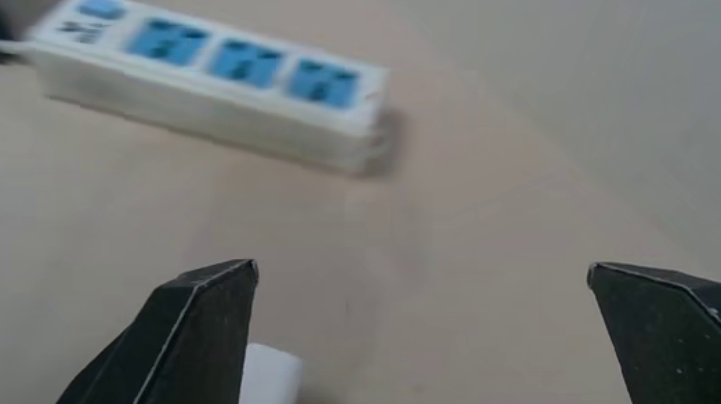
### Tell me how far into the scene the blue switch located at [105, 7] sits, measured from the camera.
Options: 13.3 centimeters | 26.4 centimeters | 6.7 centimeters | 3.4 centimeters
26.4 centimeters

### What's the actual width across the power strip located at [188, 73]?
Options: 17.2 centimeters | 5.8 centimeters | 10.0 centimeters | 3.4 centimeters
5.8 centimeters

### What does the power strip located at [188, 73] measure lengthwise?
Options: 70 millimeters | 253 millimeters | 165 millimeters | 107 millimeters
165 millimeters

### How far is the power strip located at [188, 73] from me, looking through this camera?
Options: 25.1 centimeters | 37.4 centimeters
25.1 centimeters

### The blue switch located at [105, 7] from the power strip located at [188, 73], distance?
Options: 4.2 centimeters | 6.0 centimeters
6.0 centimeters

